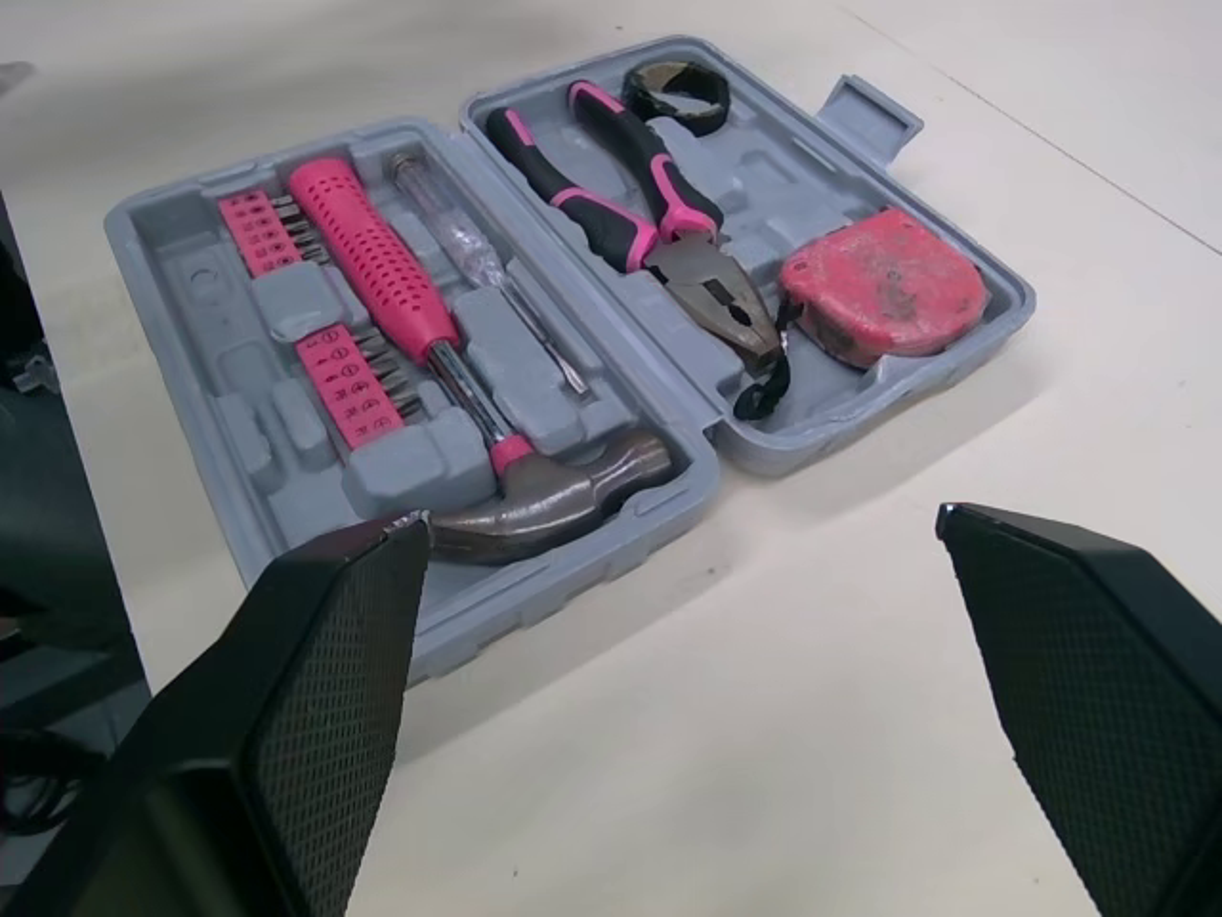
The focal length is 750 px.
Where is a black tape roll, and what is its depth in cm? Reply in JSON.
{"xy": [669, 77], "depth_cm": 32.9}
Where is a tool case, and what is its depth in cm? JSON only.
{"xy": [791, 176], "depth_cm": 29.0}
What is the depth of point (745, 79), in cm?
31.7
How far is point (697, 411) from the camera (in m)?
0.217
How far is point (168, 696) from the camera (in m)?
0.060
